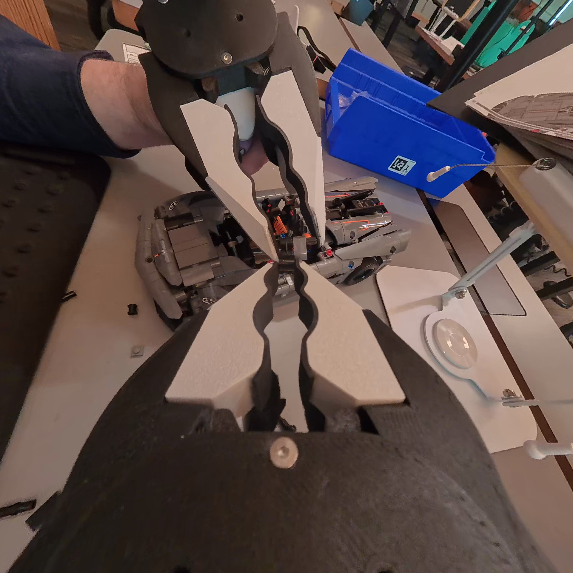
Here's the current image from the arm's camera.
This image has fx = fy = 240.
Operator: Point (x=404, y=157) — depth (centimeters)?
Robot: Somewhere near 43.2 centimeters.
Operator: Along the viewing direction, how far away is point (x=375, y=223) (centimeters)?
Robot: 27.2 centimeters, roughly.
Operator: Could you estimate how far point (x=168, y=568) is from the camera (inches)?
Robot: It's 1.4 inches away.
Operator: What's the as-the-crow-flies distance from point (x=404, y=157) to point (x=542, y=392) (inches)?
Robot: Roughly 16.2 inches.
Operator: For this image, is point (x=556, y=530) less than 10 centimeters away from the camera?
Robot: No.
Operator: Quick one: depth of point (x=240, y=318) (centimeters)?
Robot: Its depth is about 9.0 centimeters.
